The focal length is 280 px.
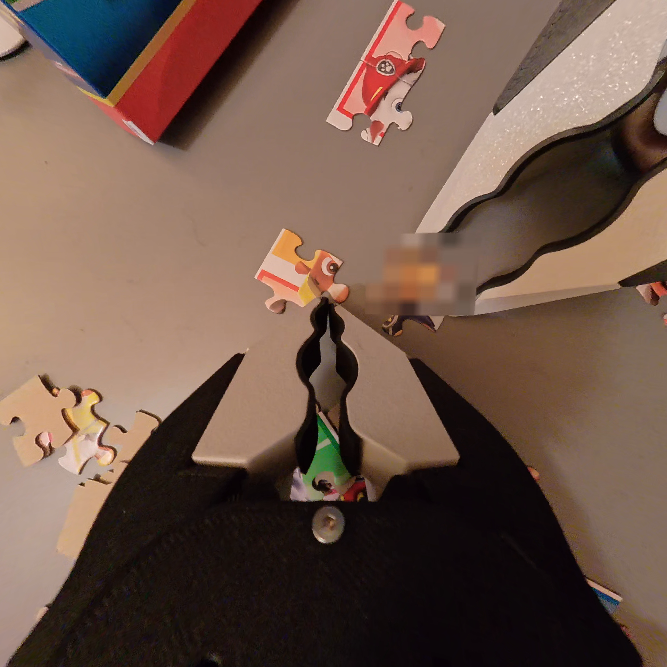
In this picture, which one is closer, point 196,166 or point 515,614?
point 515,614

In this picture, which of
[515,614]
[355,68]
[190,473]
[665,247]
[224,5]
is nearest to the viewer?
[515,614]

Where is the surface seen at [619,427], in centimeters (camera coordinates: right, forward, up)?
(15.0, 14.7, -5.0)

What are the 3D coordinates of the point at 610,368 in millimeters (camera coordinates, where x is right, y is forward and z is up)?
(147, 148, -19)

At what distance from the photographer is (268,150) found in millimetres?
159

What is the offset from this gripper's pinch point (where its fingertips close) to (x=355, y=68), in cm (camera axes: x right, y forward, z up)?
(1.2, 0.6, 13.6)

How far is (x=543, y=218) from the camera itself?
0.501 ft

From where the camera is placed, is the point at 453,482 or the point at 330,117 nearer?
the point at 453,482

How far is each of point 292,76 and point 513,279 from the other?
16.4 cm

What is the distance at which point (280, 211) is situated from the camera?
15.8 cm

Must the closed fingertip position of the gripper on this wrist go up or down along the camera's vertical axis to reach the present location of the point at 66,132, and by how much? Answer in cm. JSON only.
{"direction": "up", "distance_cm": 10.3}

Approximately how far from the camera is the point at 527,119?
9.5 centimetres

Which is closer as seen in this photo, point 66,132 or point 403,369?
point 403,369

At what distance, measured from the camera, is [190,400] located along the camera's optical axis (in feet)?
0.26

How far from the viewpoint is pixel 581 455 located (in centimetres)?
14.7

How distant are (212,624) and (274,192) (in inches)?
6.69

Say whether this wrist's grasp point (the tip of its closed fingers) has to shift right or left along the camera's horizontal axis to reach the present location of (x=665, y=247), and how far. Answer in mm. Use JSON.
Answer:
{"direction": "right", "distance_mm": 103}

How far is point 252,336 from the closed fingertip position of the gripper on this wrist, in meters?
0.05

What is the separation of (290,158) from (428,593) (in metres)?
0.18

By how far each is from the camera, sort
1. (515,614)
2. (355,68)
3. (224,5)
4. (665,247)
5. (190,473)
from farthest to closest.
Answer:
(355,68) > (224,5) > (665,247) > (190,473) > (515,614)

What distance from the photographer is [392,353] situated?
0.10 m

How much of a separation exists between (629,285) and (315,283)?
127mm

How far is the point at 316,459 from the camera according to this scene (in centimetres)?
14.7

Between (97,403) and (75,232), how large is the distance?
9.9 cm

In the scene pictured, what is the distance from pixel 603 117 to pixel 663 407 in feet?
0.50

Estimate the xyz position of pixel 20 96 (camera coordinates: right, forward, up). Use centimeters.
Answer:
(-18.4, 16.4, 13.9)

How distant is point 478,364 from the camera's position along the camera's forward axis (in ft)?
0.50
